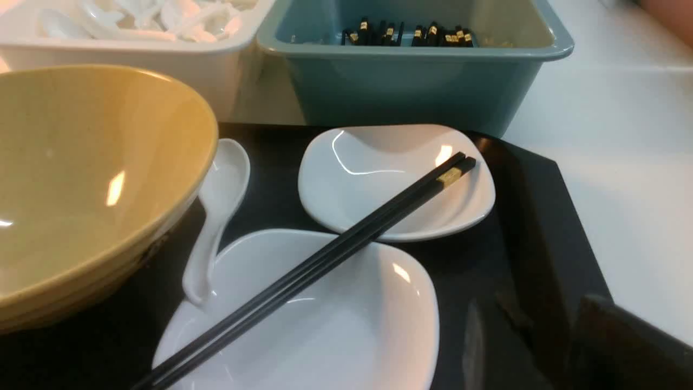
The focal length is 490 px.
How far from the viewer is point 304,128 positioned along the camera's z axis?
16.49 inches

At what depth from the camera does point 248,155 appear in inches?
15.40

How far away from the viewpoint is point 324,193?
13.41 inches

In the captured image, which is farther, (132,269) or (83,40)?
(83,40)

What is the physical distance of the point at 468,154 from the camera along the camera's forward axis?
1.176 ft

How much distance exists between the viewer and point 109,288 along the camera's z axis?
0.25 meters

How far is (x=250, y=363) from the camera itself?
248 mm

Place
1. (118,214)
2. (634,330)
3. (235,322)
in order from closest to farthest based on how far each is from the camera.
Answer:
(634,330) < (235,322) < (118,214)

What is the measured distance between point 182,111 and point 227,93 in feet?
0.38

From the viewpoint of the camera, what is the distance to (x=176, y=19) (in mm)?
434

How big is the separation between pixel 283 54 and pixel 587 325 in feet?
1.01

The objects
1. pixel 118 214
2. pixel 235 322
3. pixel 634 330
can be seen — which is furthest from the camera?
pixel 118 214

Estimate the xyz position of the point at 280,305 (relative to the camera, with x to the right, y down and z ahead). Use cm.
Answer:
(-4.0, 5.2, 25.3)

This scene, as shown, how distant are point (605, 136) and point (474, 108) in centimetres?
11.8

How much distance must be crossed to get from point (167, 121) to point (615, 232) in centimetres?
29.9

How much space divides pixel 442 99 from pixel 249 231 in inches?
7.20

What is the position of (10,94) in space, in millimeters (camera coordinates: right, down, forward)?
(-223, -70, 316)

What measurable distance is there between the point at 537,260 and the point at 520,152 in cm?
10.3

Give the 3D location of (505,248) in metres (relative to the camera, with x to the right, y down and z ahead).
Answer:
(0.093, 0.028, 0.310)

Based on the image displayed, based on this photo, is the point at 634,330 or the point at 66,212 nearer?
the point at 634,330

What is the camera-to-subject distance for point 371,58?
35.7 centimetres

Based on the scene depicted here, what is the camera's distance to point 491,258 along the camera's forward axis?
0.30m

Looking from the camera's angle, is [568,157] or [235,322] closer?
[235,322]
